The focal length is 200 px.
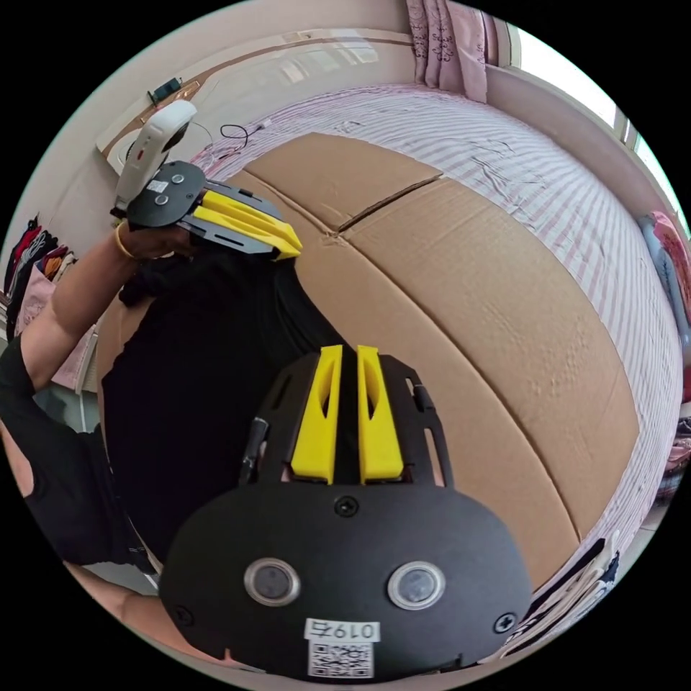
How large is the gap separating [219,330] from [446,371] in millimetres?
292

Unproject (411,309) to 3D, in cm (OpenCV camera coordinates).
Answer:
(7.4, -4.9, 22.8)

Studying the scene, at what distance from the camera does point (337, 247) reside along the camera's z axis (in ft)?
0.873

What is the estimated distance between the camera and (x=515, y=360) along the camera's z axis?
7.59 inches

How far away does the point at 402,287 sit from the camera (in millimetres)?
236

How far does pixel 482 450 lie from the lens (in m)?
0.177

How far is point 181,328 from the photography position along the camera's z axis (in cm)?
25.7

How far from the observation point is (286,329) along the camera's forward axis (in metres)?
0.234

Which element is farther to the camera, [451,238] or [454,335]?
[451,238]

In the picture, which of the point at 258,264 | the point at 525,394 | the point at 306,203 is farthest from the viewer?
the point at 306,203

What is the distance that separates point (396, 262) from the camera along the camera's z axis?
0.246 meters

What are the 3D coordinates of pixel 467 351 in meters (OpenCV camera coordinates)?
(0.135, 0.000, 0.206)

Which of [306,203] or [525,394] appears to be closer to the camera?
[525,394]

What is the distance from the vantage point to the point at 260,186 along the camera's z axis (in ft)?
1.178

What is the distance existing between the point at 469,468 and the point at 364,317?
0.210m

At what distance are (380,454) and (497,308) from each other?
247 mm

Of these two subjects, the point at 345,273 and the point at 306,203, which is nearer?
the point at 345,273

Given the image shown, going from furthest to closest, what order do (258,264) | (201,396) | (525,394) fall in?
1. (258,264)
2. (201,396)
3. (525,394)

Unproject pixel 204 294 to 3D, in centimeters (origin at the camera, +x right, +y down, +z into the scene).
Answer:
(-23.3, -9.2, 27.1)

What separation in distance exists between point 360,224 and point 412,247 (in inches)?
3.42

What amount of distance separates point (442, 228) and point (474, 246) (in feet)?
0.180

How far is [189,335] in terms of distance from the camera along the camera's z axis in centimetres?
25.1

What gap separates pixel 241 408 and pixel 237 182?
598mm
